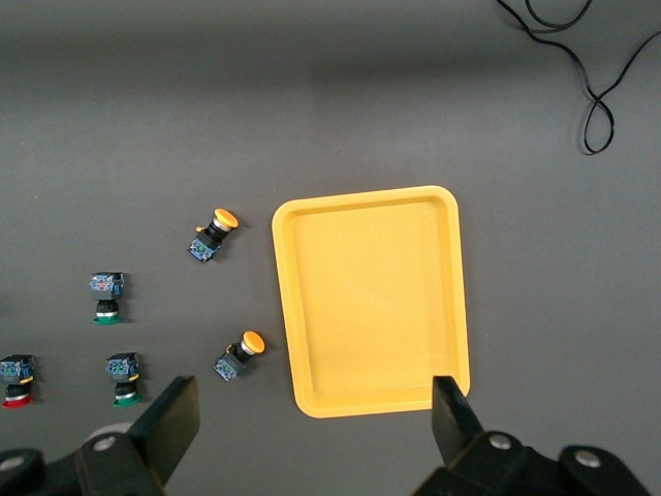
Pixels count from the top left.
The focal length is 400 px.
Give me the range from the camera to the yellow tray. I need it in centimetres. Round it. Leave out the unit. 61
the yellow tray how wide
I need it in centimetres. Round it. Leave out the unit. 27
